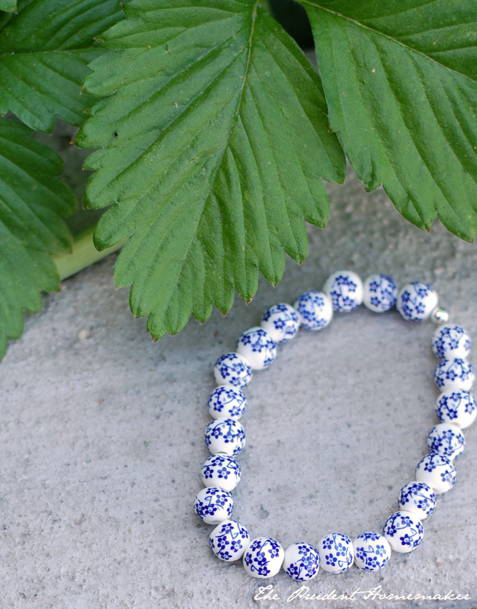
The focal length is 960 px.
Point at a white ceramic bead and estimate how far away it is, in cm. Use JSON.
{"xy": [257, 348], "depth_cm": 19.7}
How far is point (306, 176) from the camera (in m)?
0.180
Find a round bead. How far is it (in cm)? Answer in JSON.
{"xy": [229, 540], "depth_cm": 17.8}
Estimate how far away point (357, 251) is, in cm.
21.9
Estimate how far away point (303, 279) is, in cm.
21.4
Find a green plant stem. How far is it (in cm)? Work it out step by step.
Location: (81, 254)
Opposite edges: (56, 268), (123, 241)
Span in pixels = √((123 - 56)² + (268 - 241)²) = 72 px
Real span ≈ 1.6 cm
Depth = focal length · real span / span in pixels = 960 · 1.6 / 72 = 21.3 cm
